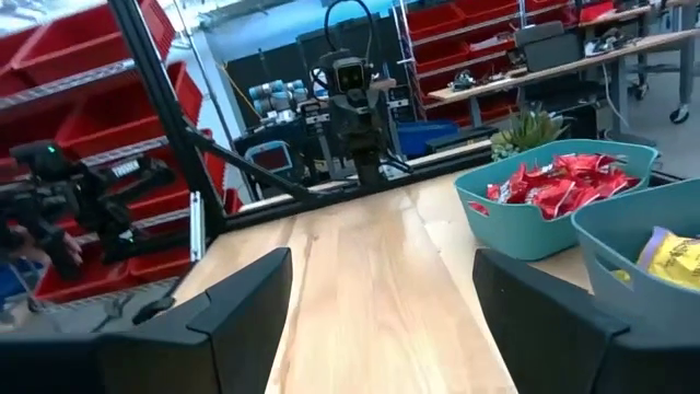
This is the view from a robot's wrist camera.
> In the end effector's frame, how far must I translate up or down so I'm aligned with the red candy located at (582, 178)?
The gripper should go 2.5 in down.
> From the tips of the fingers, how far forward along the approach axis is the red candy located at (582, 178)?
11.4 in along the approach axis.
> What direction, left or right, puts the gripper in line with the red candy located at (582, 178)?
Right, that's it.
